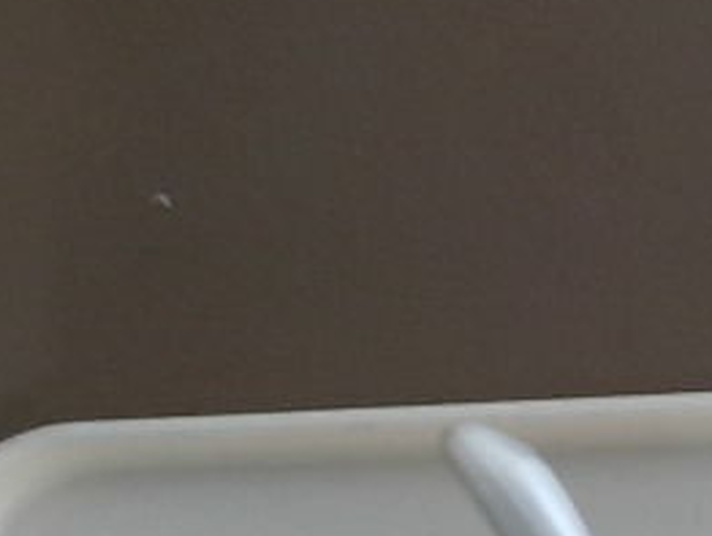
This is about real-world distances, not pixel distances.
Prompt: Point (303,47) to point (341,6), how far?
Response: 0.9 centimeters

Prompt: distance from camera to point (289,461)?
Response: 20.1 centimeters

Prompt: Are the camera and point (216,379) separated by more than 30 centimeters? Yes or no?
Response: No

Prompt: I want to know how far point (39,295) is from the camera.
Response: 21.1 centimeters

